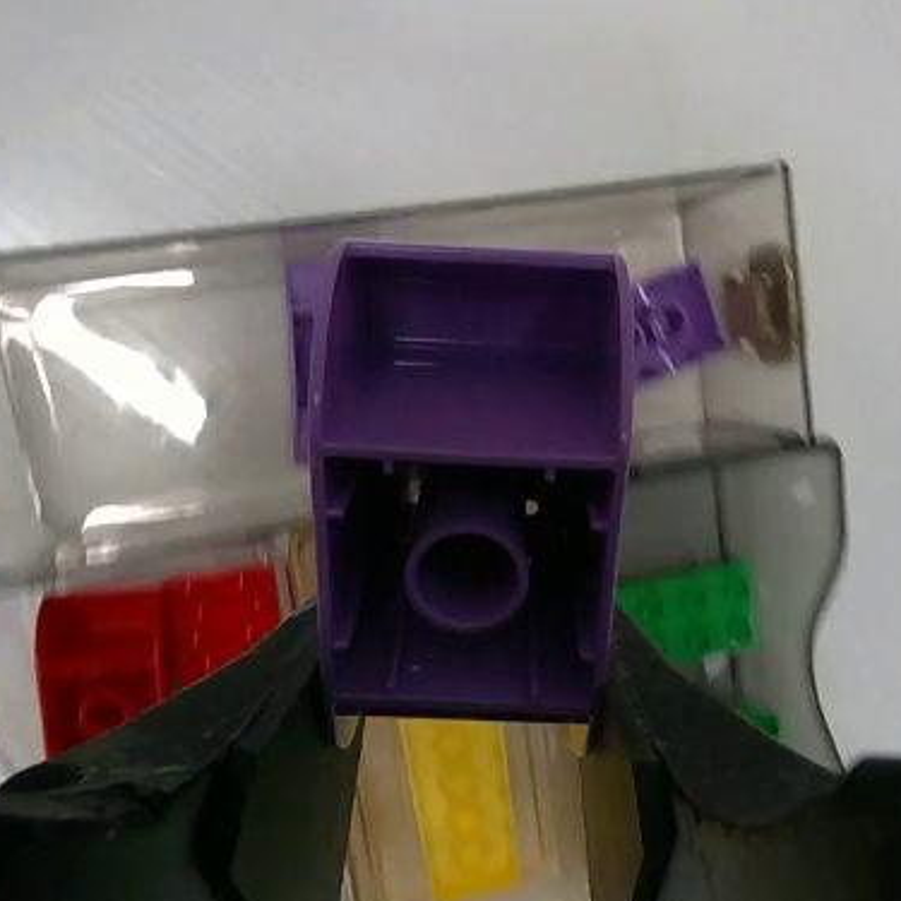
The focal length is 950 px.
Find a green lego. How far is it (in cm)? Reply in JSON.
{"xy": [693, 613], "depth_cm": 32.8}
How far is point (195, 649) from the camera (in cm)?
27.1
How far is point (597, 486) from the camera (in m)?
0.11
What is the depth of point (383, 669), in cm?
12.0
